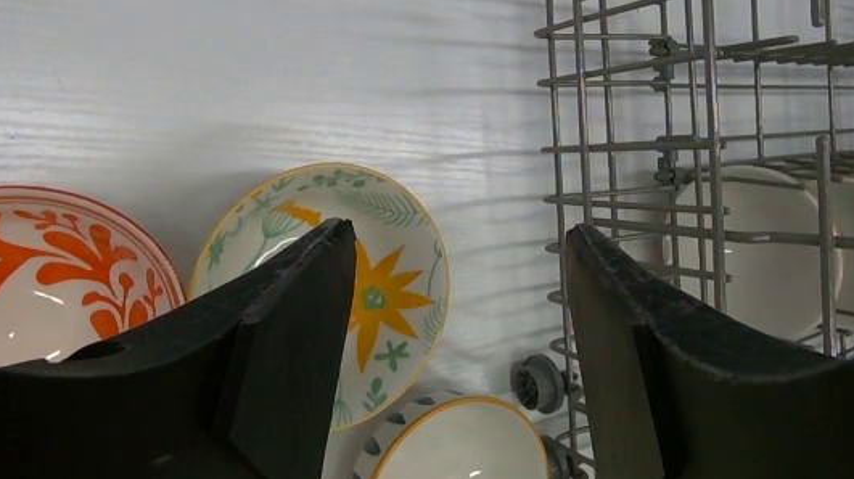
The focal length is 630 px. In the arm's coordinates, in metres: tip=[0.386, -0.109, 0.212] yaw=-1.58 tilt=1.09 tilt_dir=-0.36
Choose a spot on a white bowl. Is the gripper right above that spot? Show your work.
White bowl: pixel (452, 468)
Spot straight below the gripper: (269, 227)
Gap right in the picture ≈ 0.105 m
Gap up in the picture ≈ -0.136 m
Picture right, in the arm's axes = (cos(yaw), sin(yaw)) = (cos(-1.58), sin(-1.58)) = (-0.009, -1.000)
Picture up, in the arm's axes = (-sin(yaw), cos(yaw)) = (1.000, -0.009)
Move = gap right · picture right + gap up · picture up = 0.105 · (-0.009, -1.000) + (-0.136) · (1.000, -0.009) = (-0.137, -0.104) m
Goal = tip + move = (0.386, -0.109) + (-0.137, -0.104) = (0.249, -0.213) m
Distance to move = √((-0.137)² + (-0.104)²) = 0.172 m
Lined up (within 0.02 m)? 0.172 ≥ 0.02, so no
